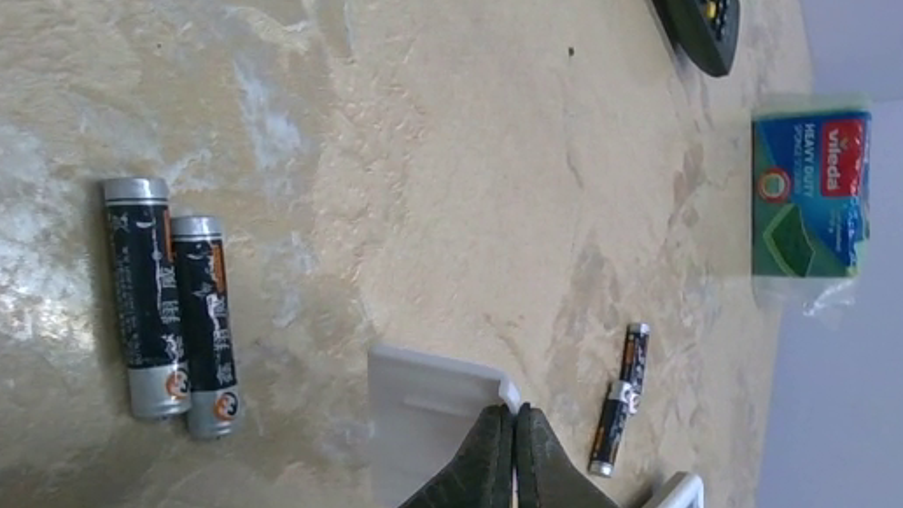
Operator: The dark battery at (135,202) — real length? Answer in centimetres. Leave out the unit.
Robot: 4.2
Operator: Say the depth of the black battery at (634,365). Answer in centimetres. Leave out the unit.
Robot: 31.6
